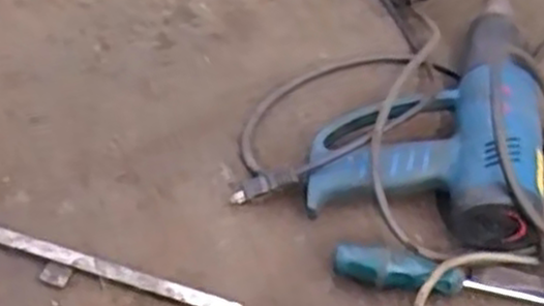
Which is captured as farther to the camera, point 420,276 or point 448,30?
point 448,30

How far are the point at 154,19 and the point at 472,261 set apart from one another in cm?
39.0

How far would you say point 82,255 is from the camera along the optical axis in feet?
1.984

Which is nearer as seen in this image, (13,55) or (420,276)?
(420,276)

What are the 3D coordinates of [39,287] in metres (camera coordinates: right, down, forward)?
(-0.173, 0.102, 0.601)

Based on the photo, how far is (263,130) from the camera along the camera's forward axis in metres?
0.689

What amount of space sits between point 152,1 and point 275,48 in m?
0.134

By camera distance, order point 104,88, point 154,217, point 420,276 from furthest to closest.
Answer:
1. point 104,88
2. point 154,217
3. point 420,276

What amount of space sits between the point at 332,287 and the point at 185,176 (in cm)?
16.0

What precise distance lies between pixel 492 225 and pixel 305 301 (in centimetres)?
15.4

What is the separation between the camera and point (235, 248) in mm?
622

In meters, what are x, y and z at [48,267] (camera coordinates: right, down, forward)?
(-0.168, 0.087, 0.607)

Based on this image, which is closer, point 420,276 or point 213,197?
point 420,276

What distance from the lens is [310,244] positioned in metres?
0.621

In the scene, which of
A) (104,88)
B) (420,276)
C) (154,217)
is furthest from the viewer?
(104,88)

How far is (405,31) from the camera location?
2.501 ft

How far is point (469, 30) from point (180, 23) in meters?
0.275

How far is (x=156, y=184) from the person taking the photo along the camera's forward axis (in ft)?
2.166

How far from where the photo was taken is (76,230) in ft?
2.086

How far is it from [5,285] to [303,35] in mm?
349

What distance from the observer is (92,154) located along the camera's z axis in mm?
673

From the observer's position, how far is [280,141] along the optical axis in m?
0.687

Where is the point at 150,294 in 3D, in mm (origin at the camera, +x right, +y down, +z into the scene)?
(-90, 105, 589)
